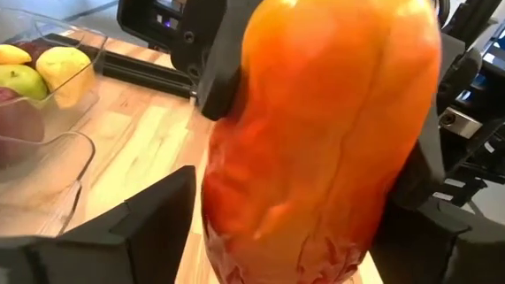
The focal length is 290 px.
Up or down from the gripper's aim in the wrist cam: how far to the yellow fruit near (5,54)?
Up: 1.8 centimetres.
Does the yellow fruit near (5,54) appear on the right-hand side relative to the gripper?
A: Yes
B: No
B
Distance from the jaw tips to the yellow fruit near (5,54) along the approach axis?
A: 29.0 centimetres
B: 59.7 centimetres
A
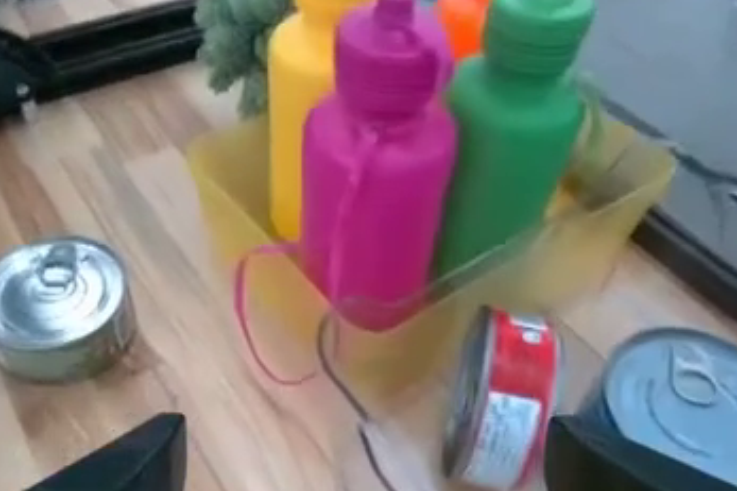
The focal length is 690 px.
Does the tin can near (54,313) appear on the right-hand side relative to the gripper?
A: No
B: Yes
A
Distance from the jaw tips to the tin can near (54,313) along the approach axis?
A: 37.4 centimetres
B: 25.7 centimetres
B
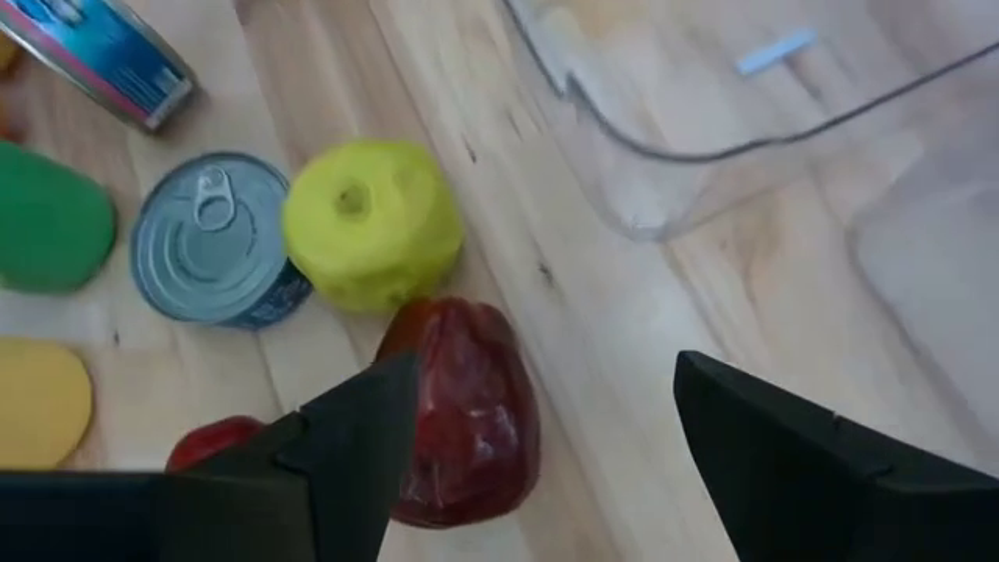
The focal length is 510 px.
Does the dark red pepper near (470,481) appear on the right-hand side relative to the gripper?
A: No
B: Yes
A
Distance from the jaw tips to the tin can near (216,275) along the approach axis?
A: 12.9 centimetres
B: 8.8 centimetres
A
